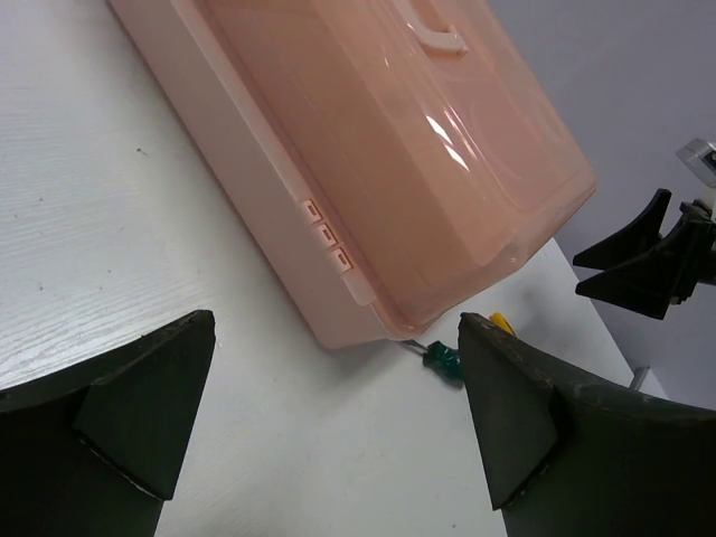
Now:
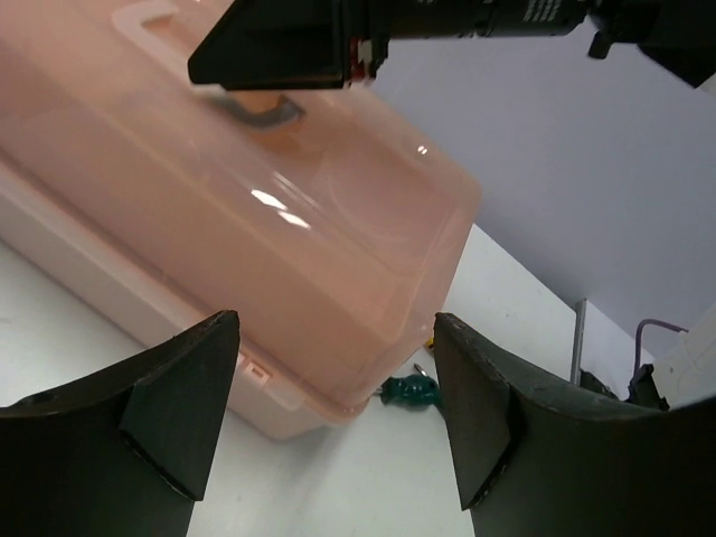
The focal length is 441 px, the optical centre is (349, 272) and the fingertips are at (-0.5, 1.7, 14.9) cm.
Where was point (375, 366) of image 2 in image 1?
[453, 287]
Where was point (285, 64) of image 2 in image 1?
out of view
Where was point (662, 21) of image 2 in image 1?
out of view
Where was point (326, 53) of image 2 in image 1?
out of view
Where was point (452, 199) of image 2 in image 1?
[566, 177]
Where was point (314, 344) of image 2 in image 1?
[405, 247]
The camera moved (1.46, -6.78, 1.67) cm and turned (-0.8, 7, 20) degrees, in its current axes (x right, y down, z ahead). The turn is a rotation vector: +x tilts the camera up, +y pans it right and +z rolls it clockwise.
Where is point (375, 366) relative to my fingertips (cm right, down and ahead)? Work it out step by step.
In image 1: (453, 287)
Lens distortion: small
With the camera's turn undone = (453, 287) rotated by (0.8, -7, -20) degrees = (396, 254)
Disparity in y = 254 - 366 = -112 px
Pixels from centre = 254 - 272 = -18 px
Depth = (focal length * move down - pixels from centre * move ahead) / disparity = (441 * (-6.78) - (-18) * 1.67) / (-112) = (-2989.98 - (-30.06)) / (-112) = -2959.92 / (-112) = 26.4 cm
Right of the camera = (x - centre x) * depth / focal length = (375 - 349) * 26.4 / 441 = 1.6 cm
Down from the camera = (y - centre y) * depth / focal length = (366 - 272) * 26.4 / 441 = 5.6 cm
Offset = (right, down, depth) - fingertips = (1.6, 5.6, 26.4) - (-0.5, 1.7, 14.9) = (2.1, 3.9, 11.5) cm
Between the fingers? no
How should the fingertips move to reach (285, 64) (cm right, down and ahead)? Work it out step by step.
In image 1: out of view, so can't triangulate
Depth ~ 21.8 cm
Right of the camera = (x - centre x) * depth / focal length = (285 - 349) * 21.8 / 441 = -3.2 cm
Down from the camera = (y - centre y) * depth / focal length = (64 - 272) * 21.8 / 441 = -10.3 cm
Offset = (right, down, depth) - fingertips = (-3.2, -10.3, 21.8) - (-0.5, 1.7, 14.9) = (-2.7, -12.0, 6.9) cm
Between the fingers? no
